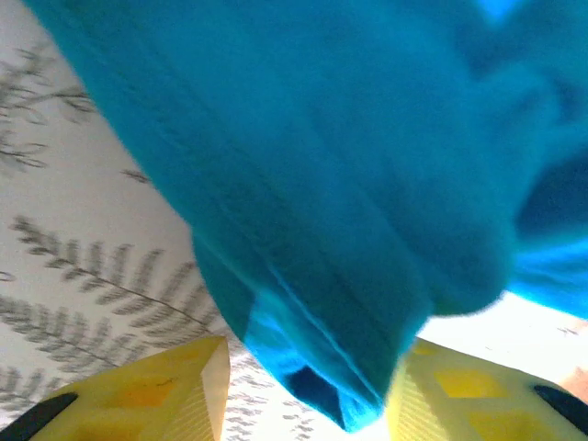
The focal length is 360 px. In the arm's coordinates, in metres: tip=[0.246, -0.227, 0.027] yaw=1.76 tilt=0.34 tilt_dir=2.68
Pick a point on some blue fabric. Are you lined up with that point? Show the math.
Blue fabric: pixel (370, 161)
Spot straight below the gripper: (302, 349)
Error right in the image ~ 0.015 m
Error up in the image ~ 0.049 m
Image right, in the arm's axes = (cos(yaw), sin(yaw)) = (cos(1.76), sin(1.76)) = (-0.188, 0.982)
Image up, in the arm's axes = (-sin(yaw), cos(yaw)) = (-0.982, -0.188)
Move = error right * image right + error up * image up = 0.015 * (-0.188, 0.982) + 0.049 * (-0.982, -0.188) = (-0.051, 0.006) m
New position = tip + move = (0.246, -0.227) + (-0.051, 0.006) = (0.195, -0.221) m
Distance to move = sqrt((-0.051)**2 + 0.006**2) = 0.051 m
Lined up (within 0.02 m)? 0.051 >= 0.02, so no
